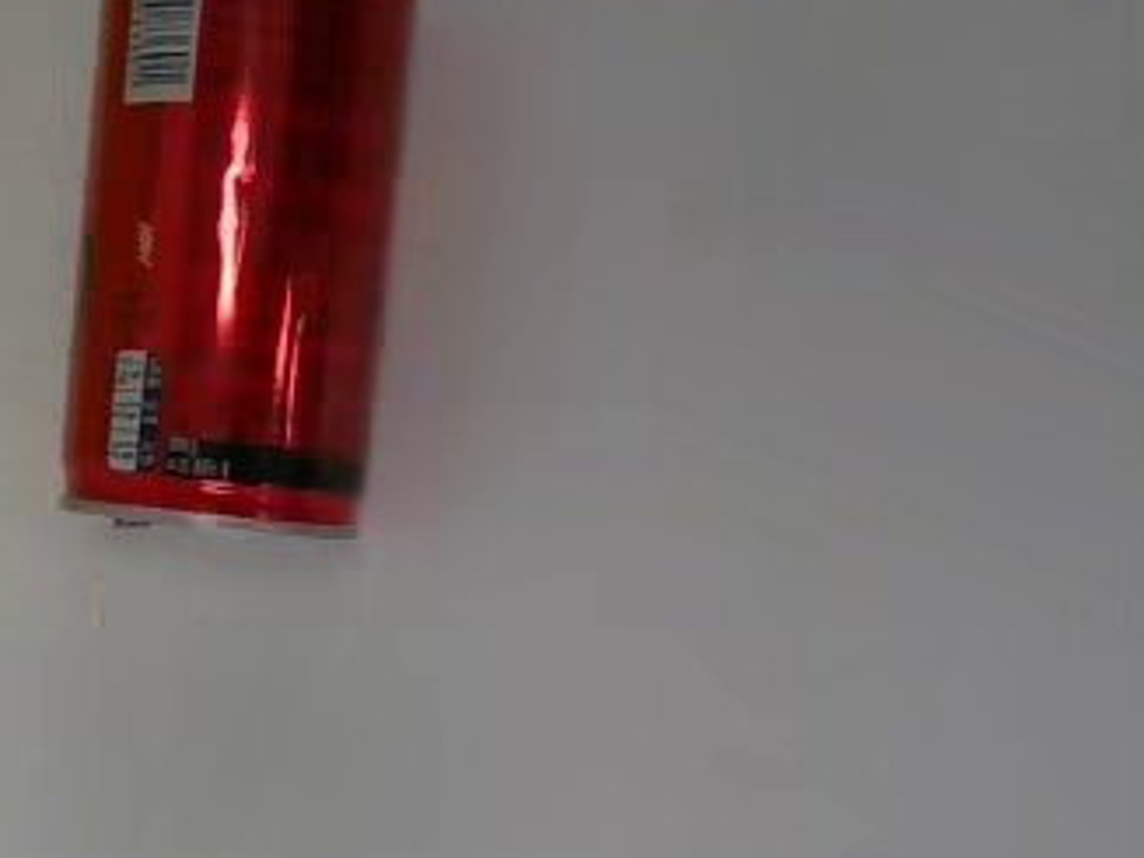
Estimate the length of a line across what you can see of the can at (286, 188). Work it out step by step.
True span ≈ 5.0 cm
Edges: (89, 170), (396, 198)
Apparent span = √((396 - 89)² + (198 - 170)²) = 308 px
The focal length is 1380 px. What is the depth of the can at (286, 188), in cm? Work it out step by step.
Depth = focal length · true span / apparent span = 1380 · 5.0 / 308 = 22.4 cm
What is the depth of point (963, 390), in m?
0.22
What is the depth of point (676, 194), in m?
0.24
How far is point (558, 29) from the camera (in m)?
0.24
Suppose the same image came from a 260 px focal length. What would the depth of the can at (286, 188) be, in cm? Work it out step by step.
Depth = focal length · true span / apparent span = 260 · 5.0 / 308 = 4.2 cm
